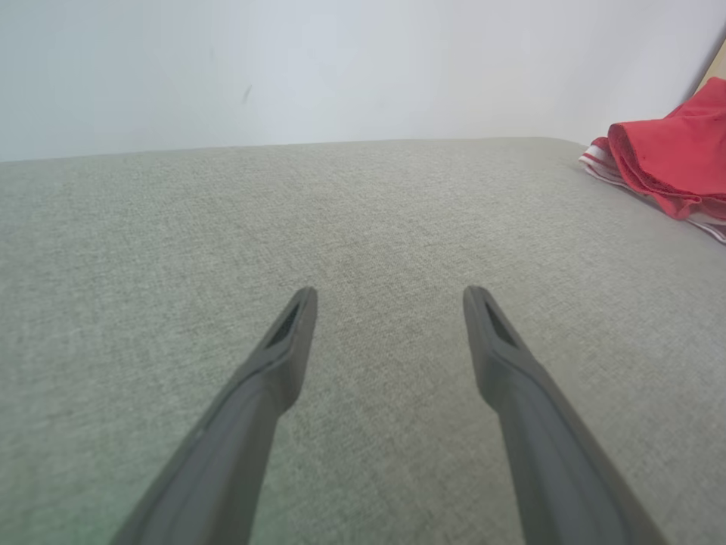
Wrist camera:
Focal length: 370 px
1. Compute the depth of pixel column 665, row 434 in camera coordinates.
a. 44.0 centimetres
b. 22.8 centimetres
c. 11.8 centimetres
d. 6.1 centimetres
c
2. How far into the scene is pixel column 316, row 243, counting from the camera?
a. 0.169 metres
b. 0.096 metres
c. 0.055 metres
a
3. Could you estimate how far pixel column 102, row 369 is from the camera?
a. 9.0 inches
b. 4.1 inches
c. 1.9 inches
b
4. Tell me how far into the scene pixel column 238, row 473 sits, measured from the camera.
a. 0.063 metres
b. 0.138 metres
a
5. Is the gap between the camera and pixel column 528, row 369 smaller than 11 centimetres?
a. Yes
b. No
a
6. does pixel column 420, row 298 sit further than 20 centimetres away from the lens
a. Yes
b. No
b
